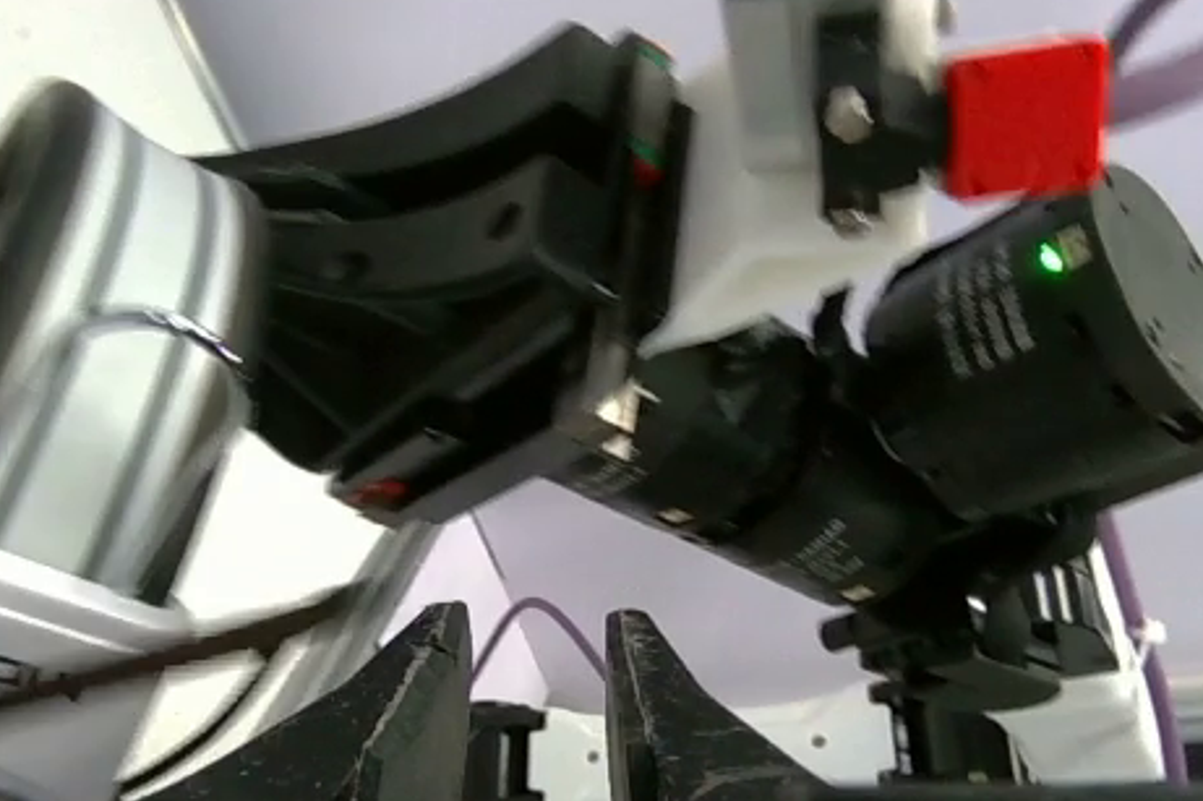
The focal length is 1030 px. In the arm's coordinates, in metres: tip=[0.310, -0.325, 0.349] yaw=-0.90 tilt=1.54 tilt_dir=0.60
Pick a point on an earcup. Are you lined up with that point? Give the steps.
Earcup: pixel (45, 374)
Spot straight below the gripper: left of the picture
Offset right in the picture: about -0.058 m (measured parallel to the ground, though from here the point appears right of the landing spot)
Offset up in the picture: about 0.013 m
Picture right, in the arm's axes = (cos(yaw), sin(yaw)) = (cos(-0.90), sin(-0.90)) = (0.622, -0.783)
Picture up, in the arm's axes = (-sin(yaw), cos(yaw)) = (0.783, 0.622)
Move = offset right * picture right + offset up * picture up = -0.058 * (0.622, -0.783) + 0.013 * (0.783, 0.622) = (-0.026, 0.054) m
New position = tip + move = (0.310, -0.325) + (-0.026, 0.054) = (0.284, -0.271) m
Length of the move = sqrt((-0.026)^2 + 0.054^2) = 0.060 m
Lined up (within 0.02 m)? 0.060 >= 0.02, so no
